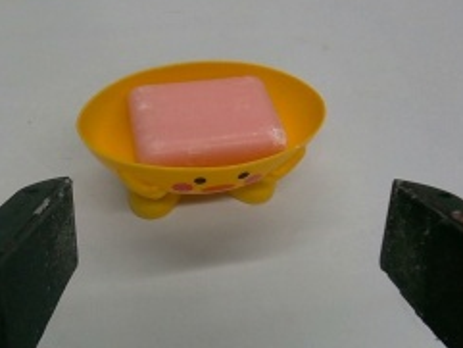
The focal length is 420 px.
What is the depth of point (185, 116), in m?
0.211
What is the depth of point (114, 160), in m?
0.193
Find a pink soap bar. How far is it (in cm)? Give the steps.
Pixel: (206, 124)
Opposite edges: (133, 129), (277, 116)
Size in the image = sqrt((277 - 133)^2 + (129 - 116)^2) = 145 px
Actual size: about 7.3 cm
Distance = focal length * actual size / size in the image = 420 * 7.3 / 145 = 21.1 cm
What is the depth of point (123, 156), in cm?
22.4
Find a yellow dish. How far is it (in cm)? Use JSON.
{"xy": [158, 183], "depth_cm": 20.0}
